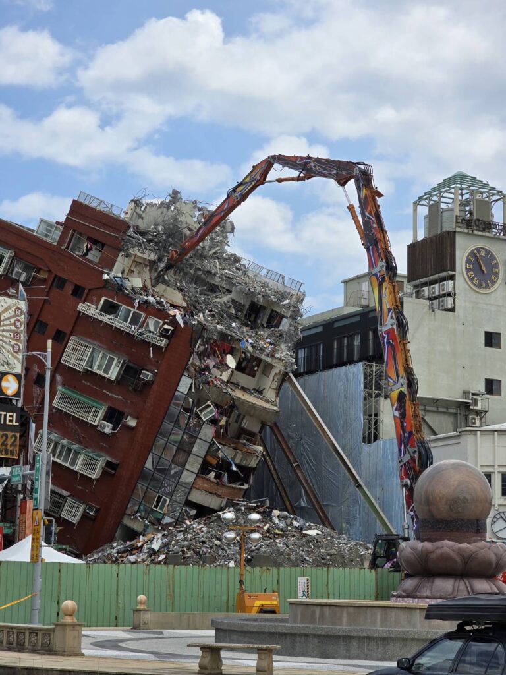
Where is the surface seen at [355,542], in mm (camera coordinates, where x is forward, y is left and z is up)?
(59562, -5625, -11267)

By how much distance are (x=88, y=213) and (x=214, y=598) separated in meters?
26.3

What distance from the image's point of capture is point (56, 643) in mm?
23688

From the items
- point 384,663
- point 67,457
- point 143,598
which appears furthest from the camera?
point 67,457

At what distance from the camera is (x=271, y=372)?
64.6 metres

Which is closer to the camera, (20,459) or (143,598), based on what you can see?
(143,598)

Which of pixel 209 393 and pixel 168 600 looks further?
pixel 209 393

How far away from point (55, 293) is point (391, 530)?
24561mm

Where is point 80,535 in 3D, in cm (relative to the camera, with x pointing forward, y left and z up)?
(5766, 916, -1052)

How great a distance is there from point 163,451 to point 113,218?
13.3m

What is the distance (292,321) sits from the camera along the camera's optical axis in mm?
67188

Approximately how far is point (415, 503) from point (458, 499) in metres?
1.60

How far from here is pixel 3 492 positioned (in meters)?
57.5

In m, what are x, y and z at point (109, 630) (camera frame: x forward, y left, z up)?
(38.47, 5.08, -10.38)

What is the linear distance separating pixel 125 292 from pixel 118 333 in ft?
7.38

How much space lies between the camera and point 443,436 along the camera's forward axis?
66.7m

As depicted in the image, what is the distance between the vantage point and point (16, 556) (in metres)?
40.9

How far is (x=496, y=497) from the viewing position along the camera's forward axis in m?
62.7

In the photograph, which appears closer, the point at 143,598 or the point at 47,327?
the point at 143,598

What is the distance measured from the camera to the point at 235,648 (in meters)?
21.3

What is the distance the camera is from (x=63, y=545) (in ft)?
189

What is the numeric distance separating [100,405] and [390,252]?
18.9m

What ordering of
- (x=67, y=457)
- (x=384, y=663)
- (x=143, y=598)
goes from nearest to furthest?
1. (x=384, y=663)
2. (x=143, y=598)
3. (x=67, y=457)
